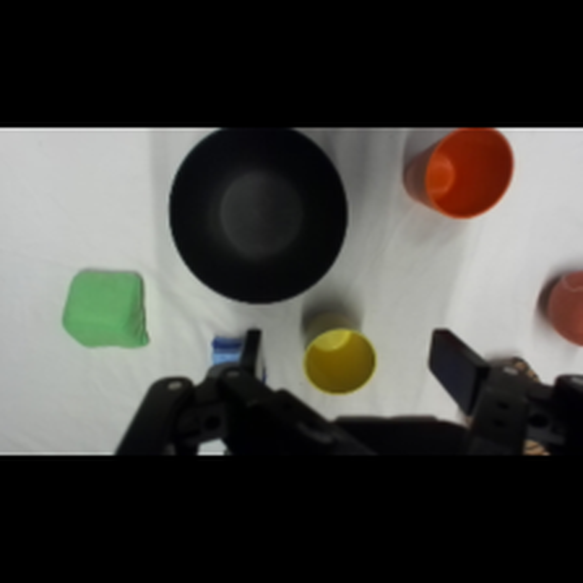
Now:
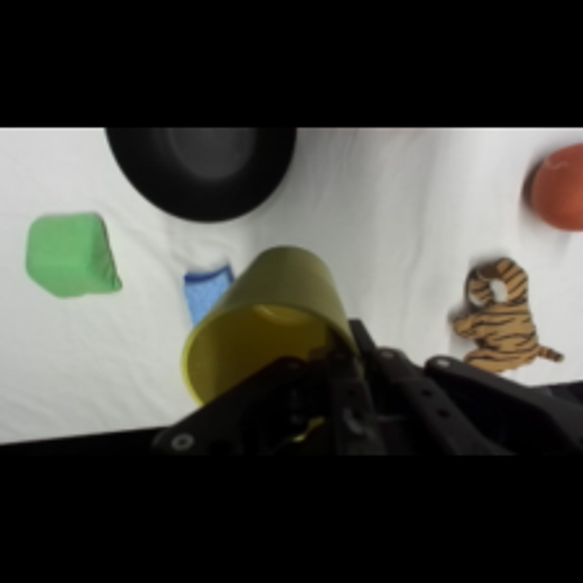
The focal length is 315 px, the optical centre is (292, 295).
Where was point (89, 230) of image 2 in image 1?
[129, 289]
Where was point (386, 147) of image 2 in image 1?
[419, 247]
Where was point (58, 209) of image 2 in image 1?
[102, 265]
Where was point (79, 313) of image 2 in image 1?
[99, 362]
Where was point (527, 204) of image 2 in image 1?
[542, 313]
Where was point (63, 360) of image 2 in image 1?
[73, 406]
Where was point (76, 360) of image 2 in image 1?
[86, 407]
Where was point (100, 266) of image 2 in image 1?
[133, 325]
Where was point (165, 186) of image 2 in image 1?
[212, 261]
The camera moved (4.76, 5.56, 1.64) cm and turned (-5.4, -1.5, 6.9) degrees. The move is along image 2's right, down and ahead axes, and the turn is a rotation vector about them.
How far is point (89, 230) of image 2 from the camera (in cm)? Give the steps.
In image 1: (129, 289)
Lens distortion: small
Corrected for the turn = (129, 289) rotated by (5.4, 1.5, -6.9) degrees = (137, 279)
Parallax in y = 279 - 230 = 49 px
Pixels from centre = 279 - 295 = -16 px
Depth = (focal length * move down - pixels from centre * move ahead) / parallax = (315 * 5.56 - (-16) * 1.64) / 49 = (1751.4 - (-26.24)) / 49 = 1777.64 / 49 = 36.3 cm
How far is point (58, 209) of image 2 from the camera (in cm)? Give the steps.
In image 1: (102, 265)
Lens distortion: small
Corrected for the turn = (102, 265) rotated by (5.4, 1.5, -6.9) degrees = (107, 258)
Parallax in x = 107 - 58 = 49 px
Pixels from centre = 107 - 292 = -185 px
Depth = (focal length * move right - pixels from centre * move ahead) / parallax = (315 * 4.76 - (-185) * 1.64) / 49 = (1499.4 - (-303.4)) / 49 = 1802.8 / 49 = 36.8 cm
